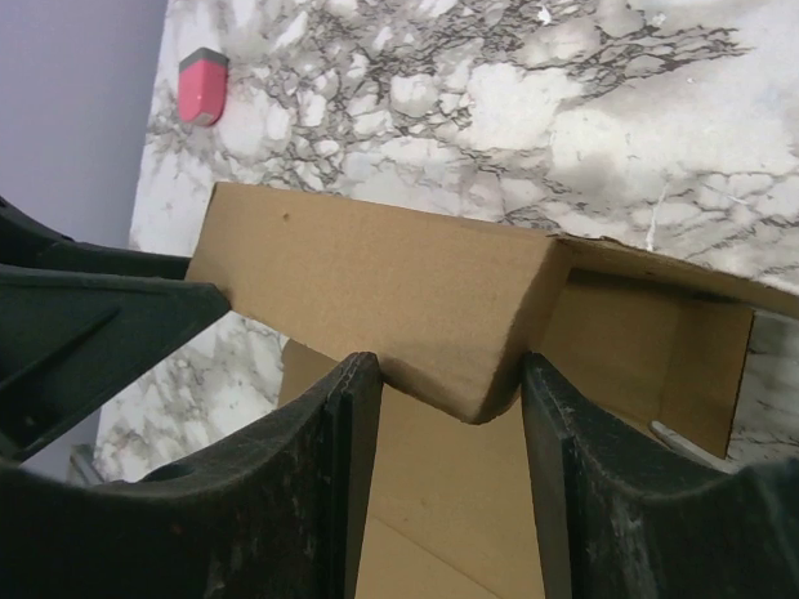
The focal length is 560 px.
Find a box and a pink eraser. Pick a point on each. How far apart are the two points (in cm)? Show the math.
Box: at (447, 293), depth ≈ 14.4 cm
Pink eraser: at (201, 84), depth ≈ 42.7 cm
Gap in the image plane ≈ 25.6 cm
Depth gap = 42.7 − 14.4 = 28.3 cm
Total distance = √(gap in the image plane² + depth gap²) = √(25.6² + 28.3²) = 38.2 cm
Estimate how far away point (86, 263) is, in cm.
24.5
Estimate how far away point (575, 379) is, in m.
0.218
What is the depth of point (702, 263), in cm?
19.4
